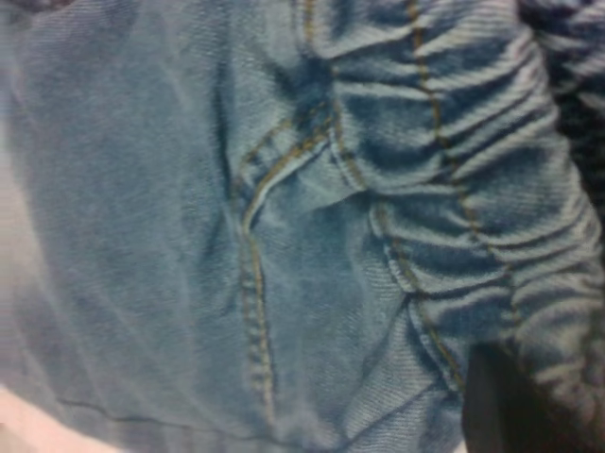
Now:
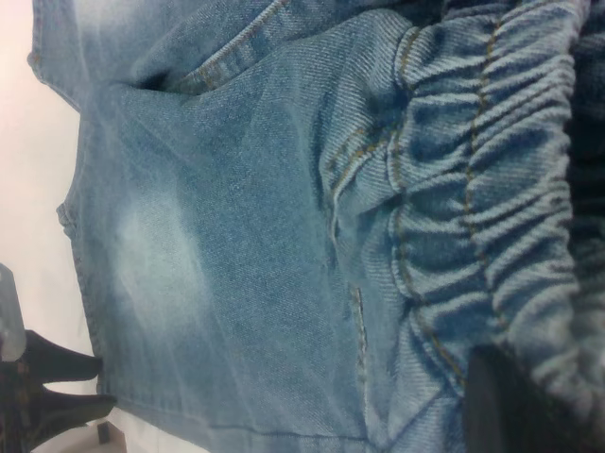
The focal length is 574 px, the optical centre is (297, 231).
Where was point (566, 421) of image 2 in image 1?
on the gripper
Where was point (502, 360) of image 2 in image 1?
on the gripper
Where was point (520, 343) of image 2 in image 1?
moved
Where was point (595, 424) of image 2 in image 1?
on the gripper
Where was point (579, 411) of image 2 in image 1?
on the gripper
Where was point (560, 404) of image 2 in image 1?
on the gripper
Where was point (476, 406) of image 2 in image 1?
on the gripper
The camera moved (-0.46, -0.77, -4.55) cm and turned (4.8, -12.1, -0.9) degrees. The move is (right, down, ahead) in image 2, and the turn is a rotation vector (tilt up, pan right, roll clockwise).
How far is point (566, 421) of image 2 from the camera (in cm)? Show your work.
Match in image 1: it moves with the camera, so can't triangulate
Depth ≈ 10.3 cm
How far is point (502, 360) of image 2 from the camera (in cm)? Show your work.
Match in image 1: it moves with the camera, so can't triangulate
Depth ≈ 11.3 cm
